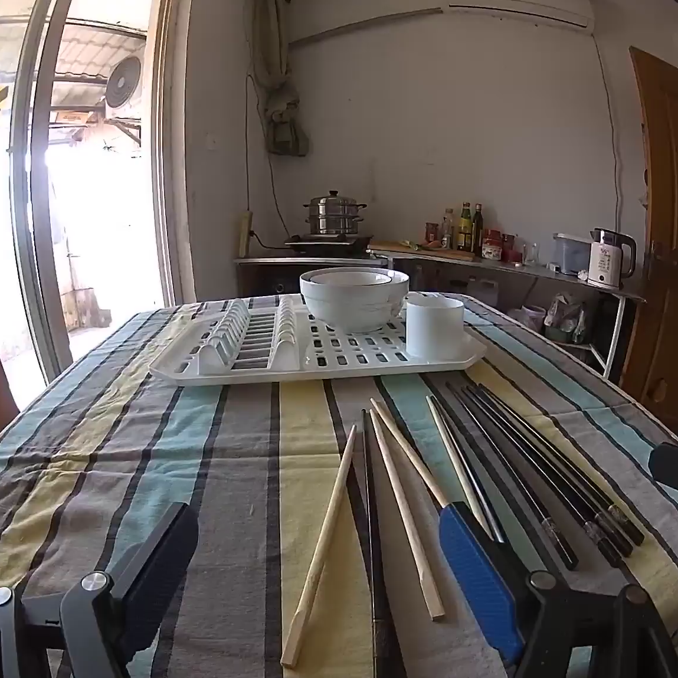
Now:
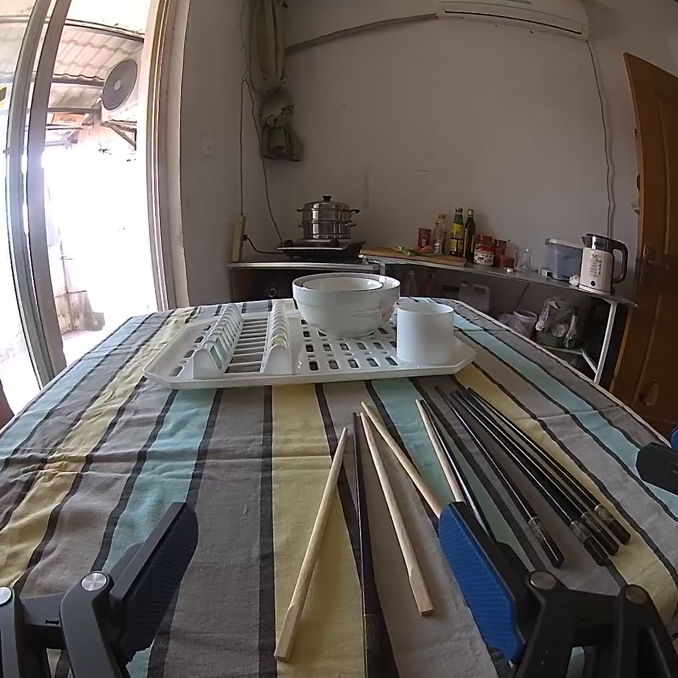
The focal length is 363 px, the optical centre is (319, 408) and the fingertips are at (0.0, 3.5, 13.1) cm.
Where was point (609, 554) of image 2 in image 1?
[623, 556]
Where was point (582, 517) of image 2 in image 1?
[596, 517]
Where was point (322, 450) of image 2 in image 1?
[330, 449]
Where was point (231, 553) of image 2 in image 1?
[236, 554]
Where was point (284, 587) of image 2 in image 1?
[291, 590]
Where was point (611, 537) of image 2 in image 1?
[625, 539]
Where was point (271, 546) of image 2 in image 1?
[278, 548]
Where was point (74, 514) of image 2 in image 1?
[76, 514]
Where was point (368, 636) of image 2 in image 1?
[377, 643]
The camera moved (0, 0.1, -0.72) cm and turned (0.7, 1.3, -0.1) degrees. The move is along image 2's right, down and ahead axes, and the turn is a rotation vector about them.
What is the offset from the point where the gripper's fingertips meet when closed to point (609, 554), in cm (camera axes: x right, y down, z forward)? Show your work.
Match in image 1: (623, 556)
Lens distortion: too large to triangulate
Depth ≈ 16.6 cm
Right of the camera ≈ 19.0 cm
Down from the camera ≈ 9.5 cm
Offset = (right, down, depth) - fingertips = (19.0, 9.5, 16.6) - (0.0, 3.5, 13.1) = (19.0, 6.0, 3.5) cm
Would the fingertips close on that exact spot? no
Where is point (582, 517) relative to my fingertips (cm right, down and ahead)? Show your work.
Match in image 1: (596, 517)
Lens distortion: too large to triangulate
Depth ≈ 19.6 cm
Right of the camera ≈ 18.3 cm
Down from the camera ≈ 7.6 cm
Offset = (right, down, depth) - fingertips = (18.3, 7.6, 19.6) - (0.0, 3.5, 13.1) = (18.3, 4.1, 6.5) cm
Would the fingertips close on that exact spot? no
